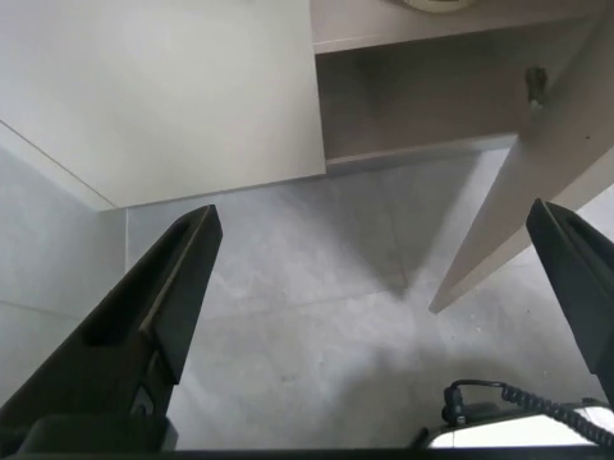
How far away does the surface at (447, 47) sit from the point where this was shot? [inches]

31.8 in

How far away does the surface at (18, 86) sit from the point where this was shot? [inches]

19.1 in

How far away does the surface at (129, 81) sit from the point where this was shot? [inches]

19.5 in

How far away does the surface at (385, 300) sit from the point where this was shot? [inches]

31.9 in

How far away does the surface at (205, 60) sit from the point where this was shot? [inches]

18.8 in

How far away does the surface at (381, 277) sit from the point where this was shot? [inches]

32.5 in

